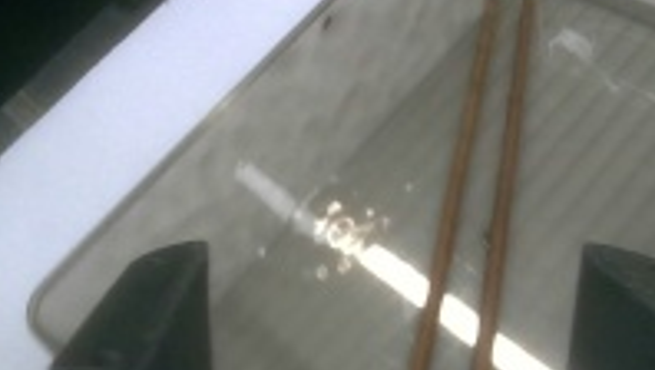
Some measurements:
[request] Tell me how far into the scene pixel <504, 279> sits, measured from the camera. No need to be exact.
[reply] 10 inches.
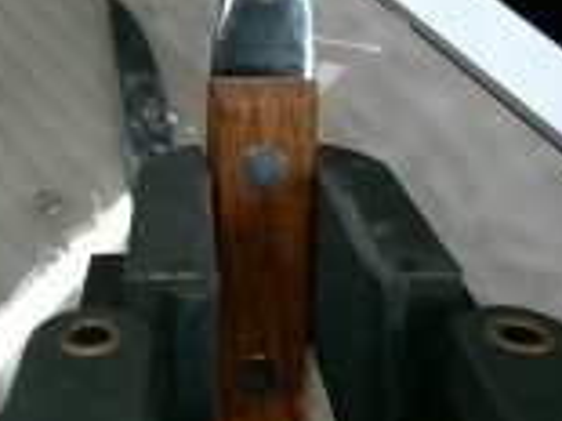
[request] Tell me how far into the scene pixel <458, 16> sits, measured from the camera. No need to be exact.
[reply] 13 inches.
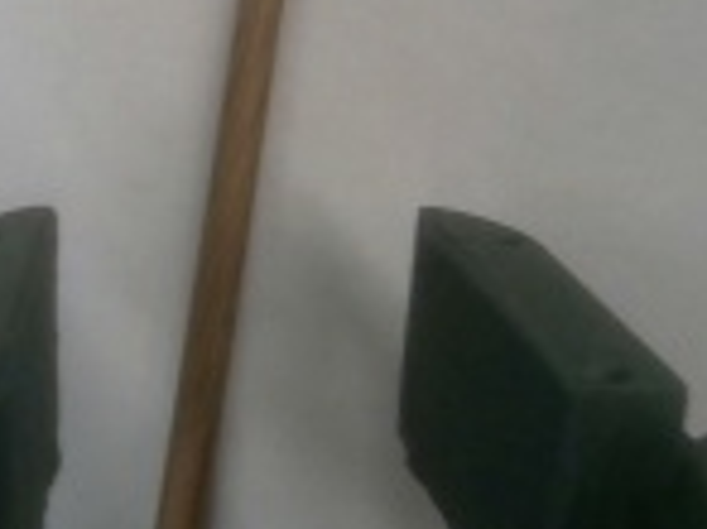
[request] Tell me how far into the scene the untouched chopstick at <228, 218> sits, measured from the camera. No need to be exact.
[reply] 5 inches.
